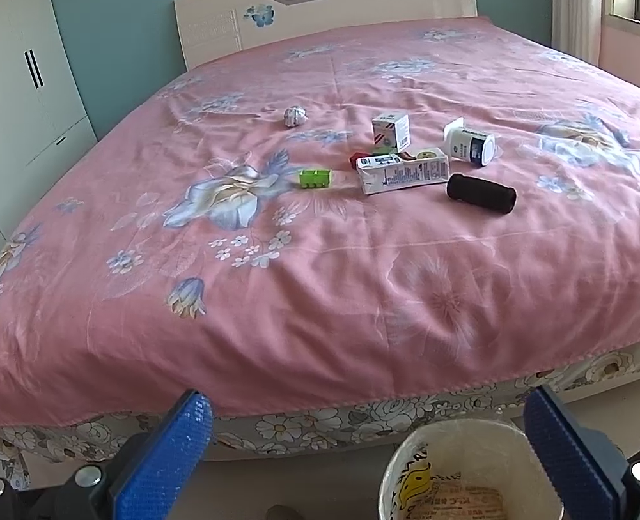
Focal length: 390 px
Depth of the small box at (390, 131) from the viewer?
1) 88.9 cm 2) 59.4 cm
2
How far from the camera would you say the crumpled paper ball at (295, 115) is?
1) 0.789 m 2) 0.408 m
1
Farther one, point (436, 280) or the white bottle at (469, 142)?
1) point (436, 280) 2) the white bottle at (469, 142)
2
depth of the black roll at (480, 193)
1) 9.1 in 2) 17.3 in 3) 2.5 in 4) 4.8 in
2
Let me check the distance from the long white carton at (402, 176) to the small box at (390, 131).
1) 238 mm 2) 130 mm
2
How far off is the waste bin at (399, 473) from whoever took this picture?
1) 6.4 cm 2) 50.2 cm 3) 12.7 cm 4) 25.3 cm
2
